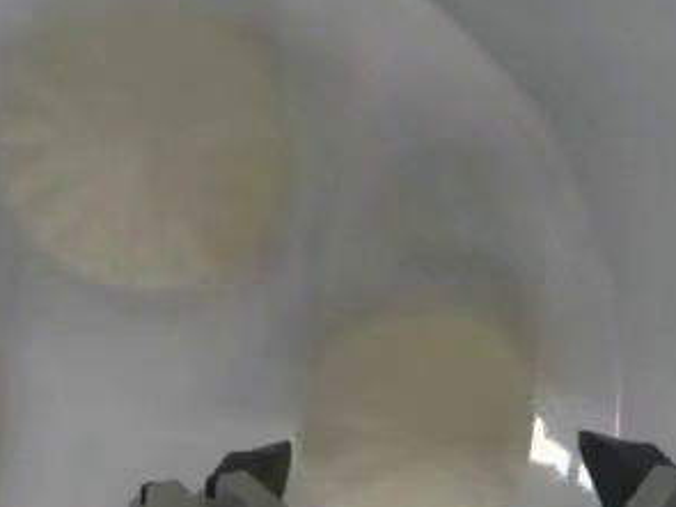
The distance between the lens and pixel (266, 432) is 243mm.
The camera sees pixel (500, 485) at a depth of 259mm.
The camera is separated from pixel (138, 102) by 220mm.
